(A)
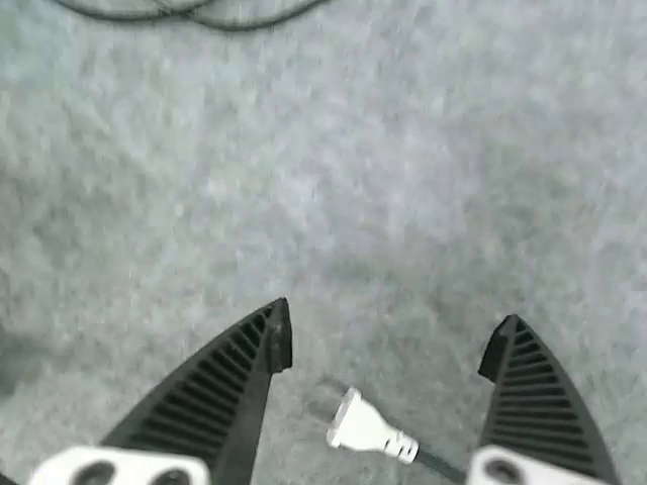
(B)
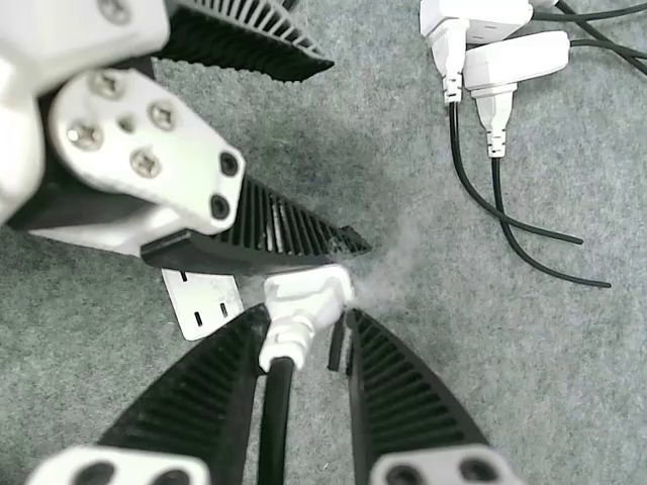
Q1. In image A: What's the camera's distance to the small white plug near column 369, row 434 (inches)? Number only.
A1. 8.0

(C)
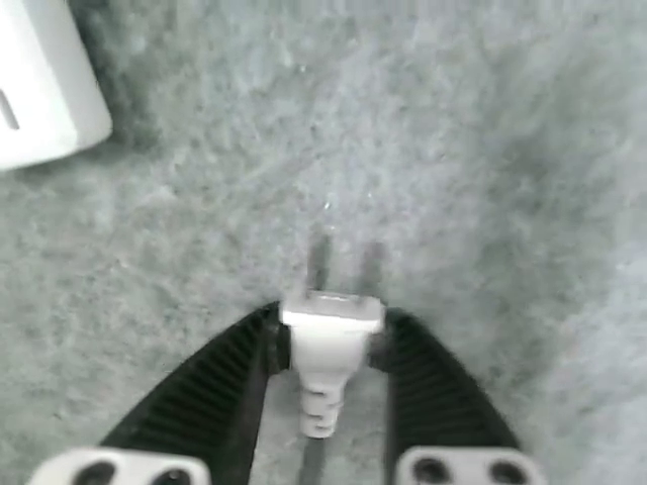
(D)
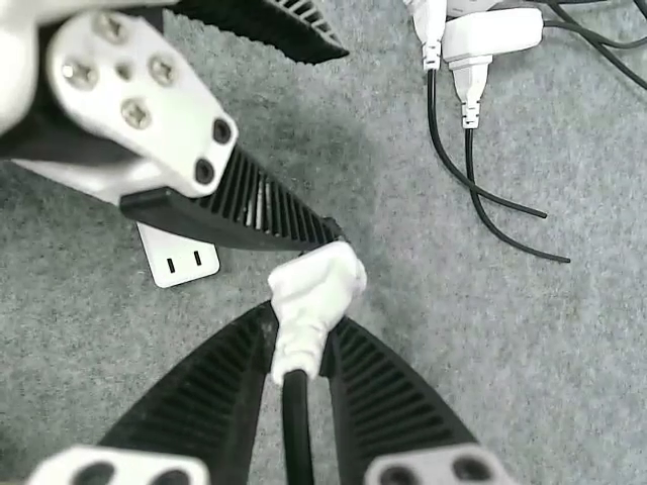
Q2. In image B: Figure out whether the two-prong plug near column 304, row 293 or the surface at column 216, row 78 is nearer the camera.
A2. two-prong plug near column 304, row 293

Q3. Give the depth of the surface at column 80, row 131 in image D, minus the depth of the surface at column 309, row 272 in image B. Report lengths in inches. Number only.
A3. -2.2

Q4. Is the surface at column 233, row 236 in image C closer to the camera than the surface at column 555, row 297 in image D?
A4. yes

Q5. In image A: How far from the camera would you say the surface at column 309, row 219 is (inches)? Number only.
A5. 8.7

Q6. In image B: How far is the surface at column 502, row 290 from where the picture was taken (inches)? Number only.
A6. 11.0

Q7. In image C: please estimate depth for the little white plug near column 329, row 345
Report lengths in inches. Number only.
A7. 4.5

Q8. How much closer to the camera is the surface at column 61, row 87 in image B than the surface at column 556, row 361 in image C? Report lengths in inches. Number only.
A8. 2.1

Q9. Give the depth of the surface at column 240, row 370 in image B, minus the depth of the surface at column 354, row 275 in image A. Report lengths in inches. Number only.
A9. -4.5

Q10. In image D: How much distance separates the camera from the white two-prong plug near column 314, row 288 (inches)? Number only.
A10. 5.0

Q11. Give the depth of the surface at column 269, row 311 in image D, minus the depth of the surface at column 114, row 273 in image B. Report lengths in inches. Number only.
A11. -4.1

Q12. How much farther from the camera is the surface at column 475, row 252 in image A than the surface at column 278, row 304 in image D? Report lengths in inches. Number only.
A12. 4.1

